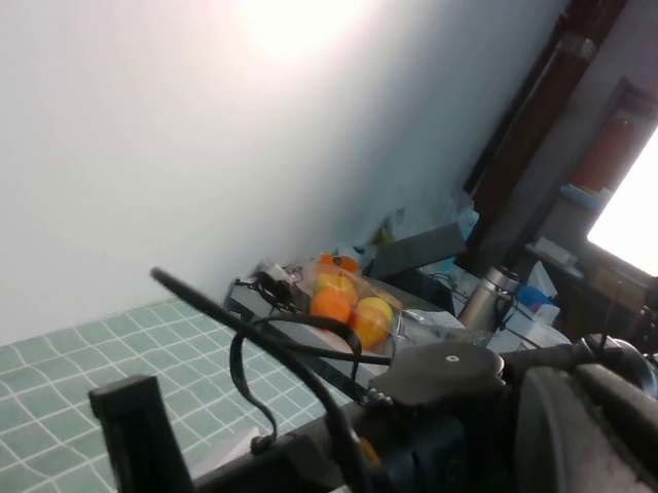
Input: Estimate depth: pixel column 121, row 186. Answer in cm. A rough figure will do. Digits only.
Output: 77
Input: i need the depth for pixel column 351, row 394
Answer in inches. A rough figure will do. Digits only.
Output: 41
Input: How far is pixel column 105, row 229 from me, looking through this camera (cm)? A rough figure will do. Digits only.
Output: 79
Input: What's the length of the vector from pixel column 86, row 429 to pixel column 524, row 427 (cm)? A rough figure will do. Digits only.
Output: 66
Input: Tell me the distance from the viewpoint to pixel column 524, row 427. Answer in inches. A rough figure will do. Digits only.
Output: 4
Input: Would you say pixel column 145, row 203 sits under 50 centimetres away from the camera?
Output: nope
